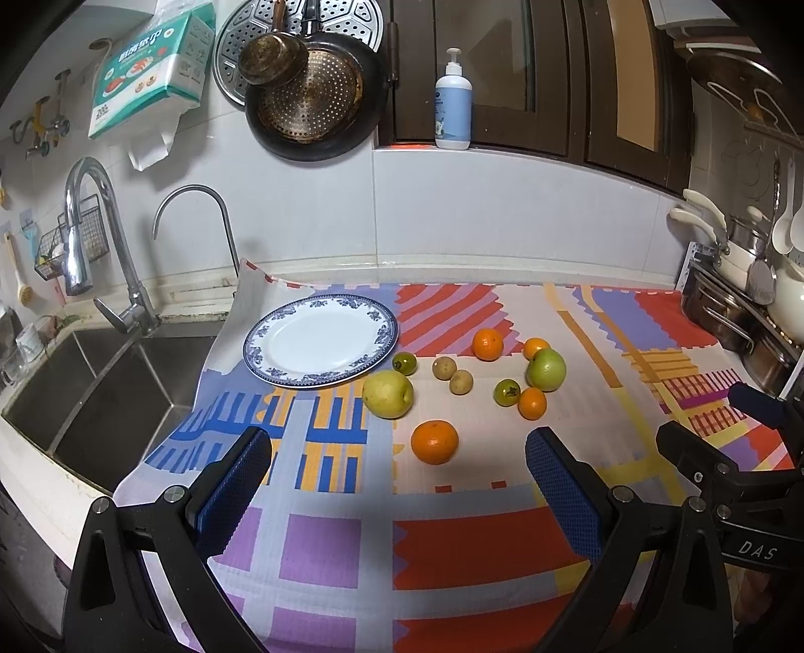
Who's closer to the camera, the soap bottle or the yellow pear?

The yellow pear is closest.

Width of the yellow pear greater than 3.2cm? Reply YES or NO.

YES.

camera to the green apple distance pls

Around 31.6cm.

